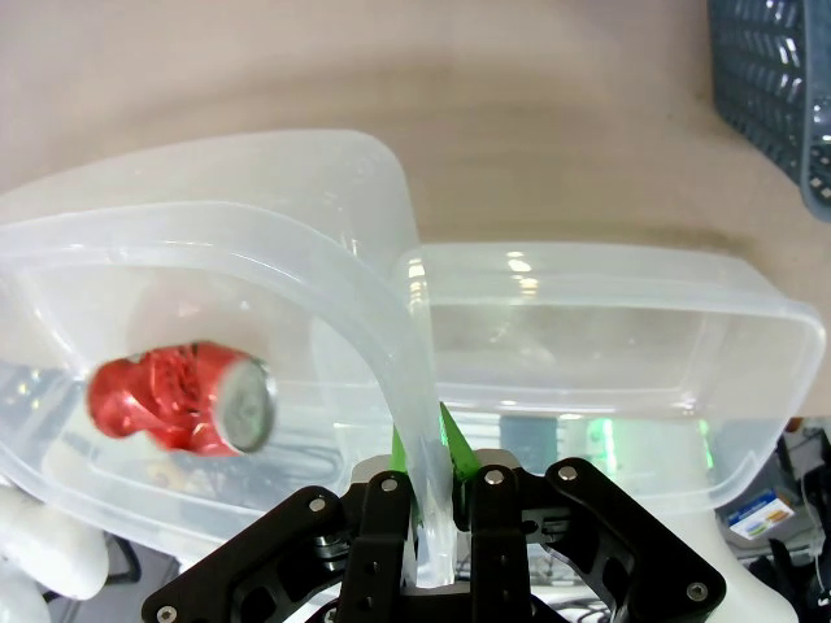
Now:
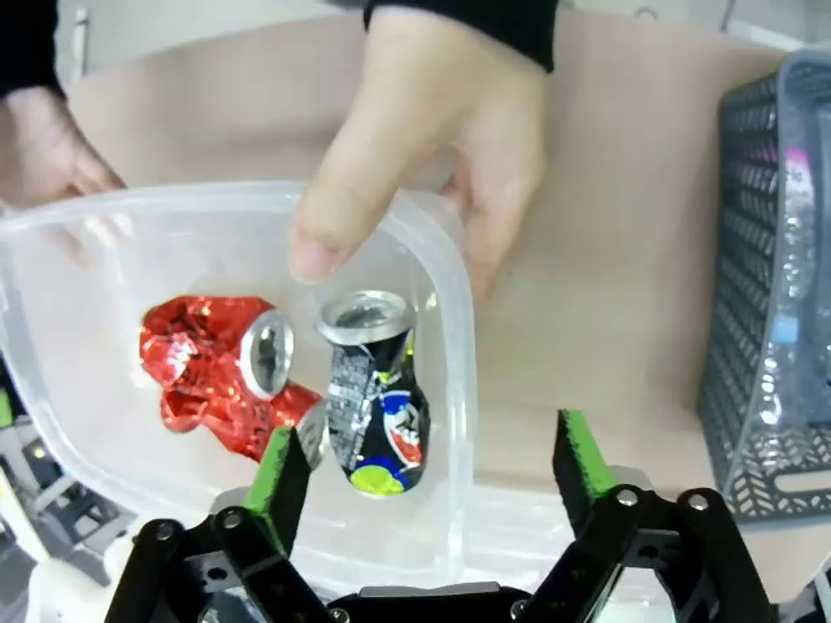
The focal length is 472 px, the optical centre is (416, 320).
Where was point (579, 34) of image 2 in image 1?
out of view
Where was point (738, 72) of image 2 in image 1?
out of view
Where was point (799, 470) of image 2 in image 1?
out of view
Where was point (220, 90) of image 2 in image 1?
out of view
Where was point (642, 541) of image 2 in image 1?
on the gripper
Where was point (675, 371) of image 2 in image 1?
[679, 43]
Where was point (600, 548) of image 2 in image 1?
on the gripper
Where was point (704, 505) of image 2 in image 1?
on the gripper
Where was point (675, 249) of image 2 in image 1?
out of view
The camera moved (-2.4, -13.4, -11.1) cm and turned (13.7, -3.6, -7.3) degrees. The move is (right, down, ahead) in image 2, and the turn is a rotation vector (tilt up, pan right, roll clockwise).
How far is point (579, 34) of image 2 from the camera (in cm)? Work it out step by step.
Same point in image 1: out of view, so can't triangulate
Estimated depth ≈ 28.0 cm
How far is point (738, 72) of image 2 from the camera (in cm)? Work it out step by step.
Same point in image 1: out of view, so can't triangulate
Estimated depth ≈ 25.4 cm
